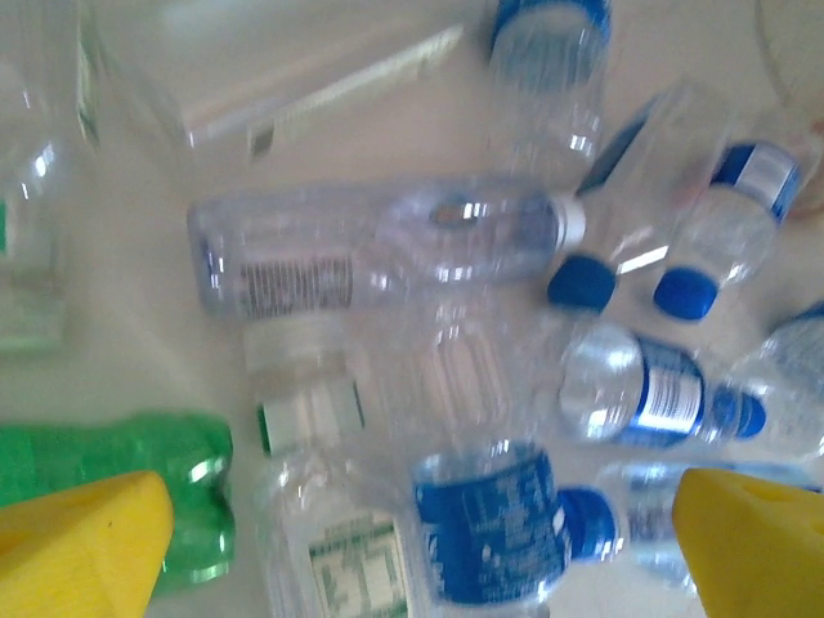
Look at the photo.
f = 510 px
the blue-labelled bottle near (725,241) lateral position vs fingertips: 17.4 cm to the right
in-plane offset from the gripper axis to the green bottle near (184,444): 7.6 cm to the left, then 3.9 cm down
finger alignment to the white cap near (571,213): 7.6 cm to the right, then 0.6 cm up
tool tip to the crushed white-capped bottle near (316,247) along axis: 11.2 cm
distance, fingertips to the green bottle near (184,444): 10.4 cm
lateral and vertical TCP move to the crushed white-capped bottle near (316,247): 3.9 cm to the left, then 1.0 cm up
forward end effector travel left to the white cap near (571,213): 17.8 cm
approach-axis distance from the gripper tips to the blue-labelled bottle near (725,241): 20.5 cm
